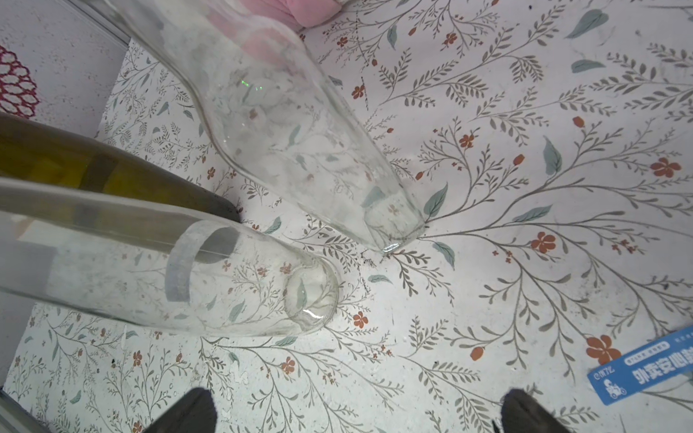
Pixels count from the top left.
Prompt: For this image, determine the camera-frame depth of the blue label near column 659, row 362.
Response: It's 18.6cm away.

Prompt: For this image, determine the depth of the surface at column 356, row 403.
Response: It's 26.6cm away.

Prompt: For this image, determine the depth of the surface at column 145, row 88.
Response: It's 62.8cm away.

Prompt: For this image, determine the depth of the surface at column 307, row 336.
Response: It's 30.8cm away.

